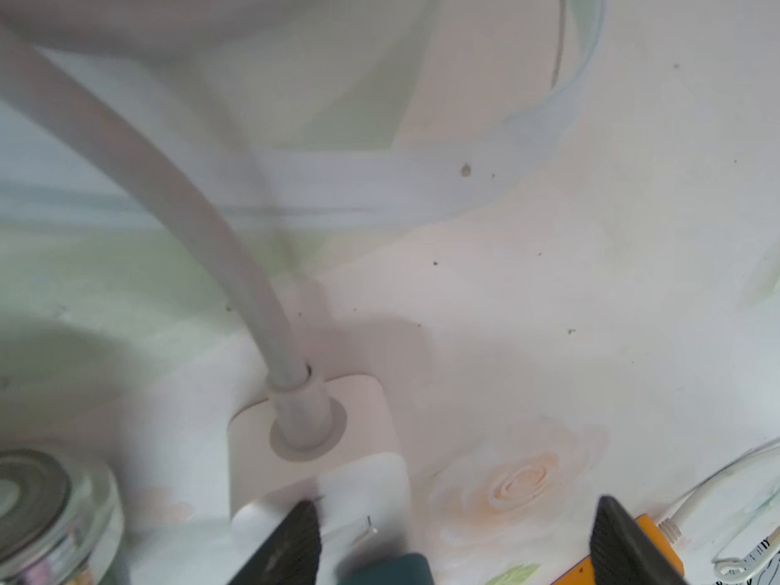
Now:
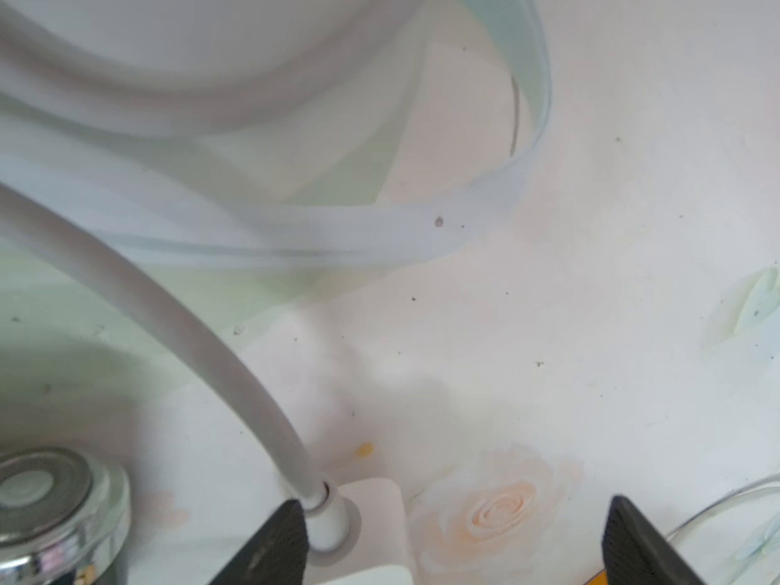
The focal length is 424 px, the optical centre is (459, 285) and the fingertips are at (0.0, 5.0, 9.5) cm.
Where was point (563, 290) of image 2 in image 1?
[601, 249]
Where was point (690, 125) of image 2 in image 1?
[758, 49]
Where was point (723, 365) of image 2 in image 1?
[756, 325]
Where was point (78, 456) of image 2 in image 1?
[49, 459]
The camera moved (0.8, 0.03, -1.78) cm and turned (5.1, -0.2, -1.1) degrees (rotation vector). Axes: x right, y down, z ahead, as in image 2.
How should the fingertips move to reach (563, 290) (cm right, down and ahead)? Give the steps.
Match in image 1: (601, 249)
Lens distortion: small
With the camera's turn undone = (601, 249) rotated by (-5.1, 0.2, 1.1) degrees = (602, 290)
Parallax in x = 602 - 563 = 39 px
Pixels from centre = 602 - 459 = 143 px
Depth = (focal length * move right - pixels from centre * move ahead) / parallax = (424 * 0.8 - 143 * (-1.78)) / 39 = (339.2 - (-254.54)) / 39 = 593.74 / 39 = 15.2 cm
Right of the camera = (x - centre x) * depth / focal length = (563 - 459) * 15.2 / 424 = 3.7 cm
Down from the camera = (y - centre y) * depth / focal length = (290 - 285) * 15.2 / 424 = 0.2 cm
From the fingertips = (right, down, depth) - fingertips = (3.7, 0.2, 15.2) - (0.0, 5.0, 9.5) = (3.7, -4.8, 5.7) cm
Between the fingers? no
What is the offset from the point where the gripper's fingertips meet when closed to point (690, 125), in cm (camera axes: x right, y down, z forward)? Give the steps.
Match in image 1: (758, 49)
Lens distortion: small
With the camera's turn undone = (758, 49) rotated by (-5.1, 0.2, 1.1) degrees = (751, 101)
Parallax in x = 751 - 690 = 61 px
Pixels from centre = 751 - 459 = 292 px
Depth = (focal length * move right - pixels from centre * move ahead) / parallax = (424 * 0.8 - 292 * (-1.78)) / 61 = (339.2 - (-519.76)) / 61 = 858.96 / 61 = 14.1 cm
Right of the camera ~ 7.7 cm
Down from the camera ~ -5.0 cm
From the fingertips = (right, down, depth) - fingertips = (7.7, -5.0, 14.1) - (0.0, 5.0, 9.5) = (7.7, -10.0, 4.6) cm
Between the fingers? no
